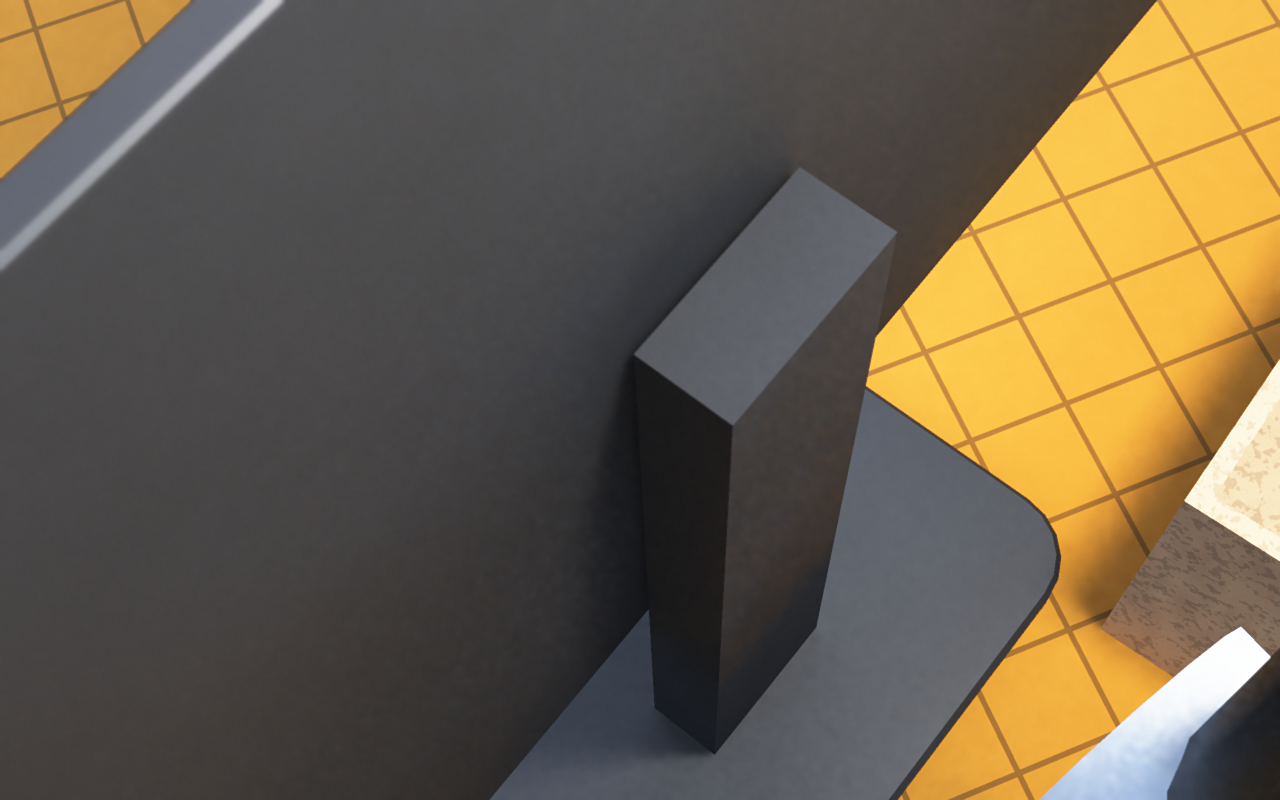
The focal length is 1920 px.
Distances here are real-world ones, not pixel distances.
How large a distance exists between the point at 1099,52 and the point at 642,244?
291mm

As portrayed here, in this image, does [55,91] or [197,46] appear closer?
[197,46]

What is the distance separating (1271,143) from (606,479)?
40.1cm

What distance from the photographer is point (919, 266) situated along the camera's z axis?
565 millimetres

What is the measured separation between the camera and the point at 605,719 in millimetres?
629

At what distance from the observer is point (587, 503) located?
1.398 ft

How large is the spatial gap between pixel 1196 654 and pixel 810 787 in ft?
0.43

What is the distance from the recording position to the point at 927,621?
25.20 inches

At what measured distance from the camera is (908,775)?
620 mm

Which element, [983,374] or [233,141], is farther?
[983,374]

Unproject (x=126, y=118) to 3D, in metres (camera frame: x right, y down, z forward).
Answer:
(-0.054, -0.030, 0.203)

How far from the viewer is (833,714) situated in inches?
24.72

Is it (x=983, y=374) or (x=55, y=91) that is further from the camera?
(x=55, y=91)

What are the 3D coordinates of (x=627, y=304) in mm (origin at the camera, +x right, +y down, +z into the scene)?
(-2, -18, 367)

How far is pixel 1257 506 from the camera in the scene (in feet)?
2.17

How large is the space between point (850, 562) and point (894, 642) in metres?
0.03

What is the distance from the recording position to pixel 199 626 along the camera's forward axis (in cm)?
29.2

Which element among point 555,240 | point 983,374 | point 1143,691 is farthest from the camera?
point 983,374

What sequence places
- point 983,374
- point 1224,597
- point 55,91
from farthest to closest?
1. point 55,91
2. point 983,374
3. point 1224,597

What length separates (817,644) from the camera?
638mm

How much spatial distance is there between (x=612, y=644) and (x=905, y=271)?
5.36 inches

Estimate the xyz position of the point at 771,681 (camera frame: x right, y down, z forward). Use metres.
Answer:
(0.043, 0.092, 0.630)

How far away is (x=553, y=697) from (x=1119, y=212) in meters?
0.32
